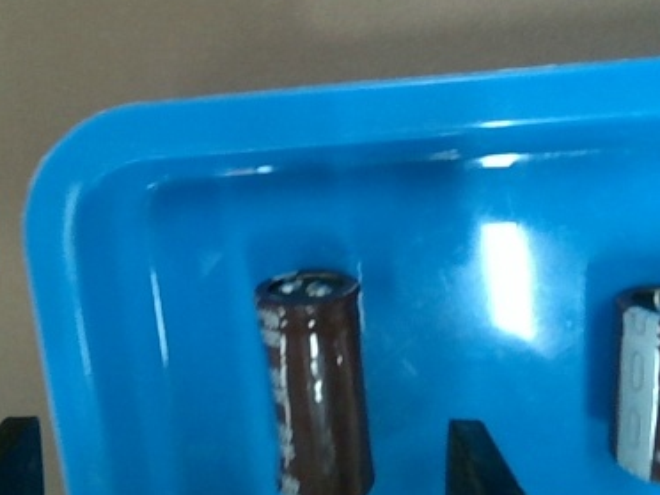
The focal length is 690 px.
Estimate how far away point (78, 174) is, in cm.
17.5
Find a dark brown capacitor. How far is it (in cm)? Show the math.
Location: (316, 387)
Edges: (273, 394), (363, 387)
Span in pixels = √((363 − 273)² + (394 − 387)²) = 90 px
True span ≈ 2.4 cm
Depth = focal length × true span / span in pixels = 690 × 2.4 / 90 = 18.4 cm
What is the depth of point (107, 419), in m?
0.193
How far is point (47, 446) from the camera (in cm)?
22.9
